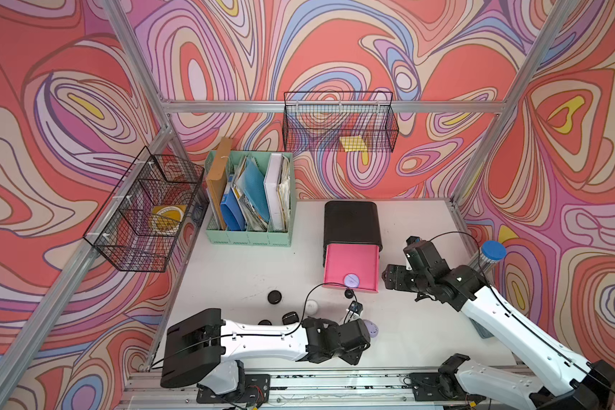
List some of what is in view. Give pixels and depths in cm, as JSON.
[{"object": "green file organizer box", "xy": [259, 210], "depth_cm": 99.9}, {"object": "blue folder", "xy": [233, 216], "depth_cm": 95.1}, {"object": "white binder", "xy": [275, 218], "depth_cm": 104.7}]
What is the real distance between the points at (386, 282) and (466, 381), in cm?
28.1
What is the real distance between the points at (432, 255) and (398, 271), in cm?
13.0
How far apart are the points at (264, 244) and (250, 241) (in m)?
0.054
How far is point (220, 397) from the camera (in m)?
0.637
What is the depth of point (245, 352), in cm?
45.0
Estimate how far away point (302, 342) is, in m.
0.527
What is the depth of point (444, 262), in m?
0.582
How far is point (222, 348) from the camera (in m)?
0.427
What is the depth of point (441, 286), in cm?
53.5
